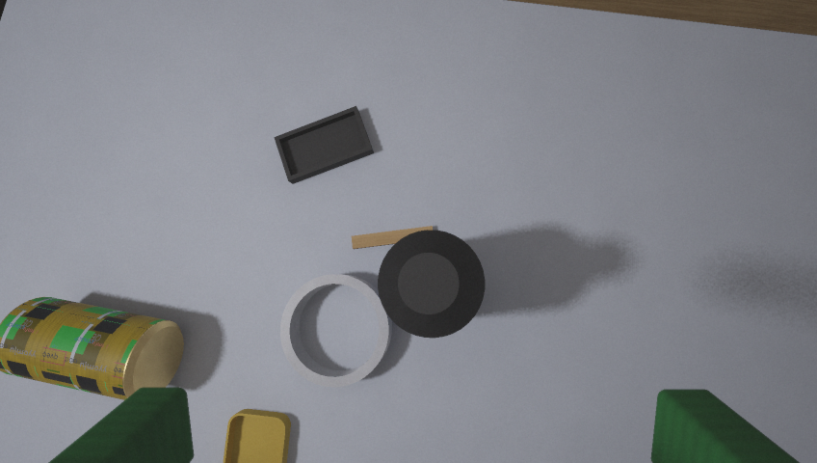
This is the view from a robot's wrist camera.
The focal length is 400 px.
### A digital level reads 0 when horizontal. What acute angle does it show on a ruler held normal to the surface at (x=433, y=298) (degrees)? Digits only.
90

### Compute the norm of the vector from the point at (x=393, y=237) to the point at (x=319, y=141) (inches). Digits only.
4.6

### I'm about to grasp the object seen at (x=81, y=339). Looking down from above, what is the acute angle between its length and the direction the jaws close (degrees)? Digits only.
10

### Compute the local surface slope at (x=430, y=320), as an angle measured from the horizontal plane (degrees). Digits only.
59

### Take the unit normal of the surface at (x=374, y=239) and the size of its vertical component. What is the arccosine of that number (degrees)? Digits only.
1

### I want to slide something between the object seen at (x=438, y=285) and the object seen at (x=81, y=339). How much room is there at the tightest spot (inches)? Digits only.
7.6

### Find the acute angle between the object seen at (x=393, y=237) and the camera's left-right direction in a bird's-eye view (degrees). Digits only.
7

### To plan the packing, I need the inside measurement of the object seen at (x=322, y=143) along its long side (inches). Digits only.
2.9

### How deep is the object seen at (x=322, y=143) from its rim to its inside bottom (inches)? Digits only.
0.3

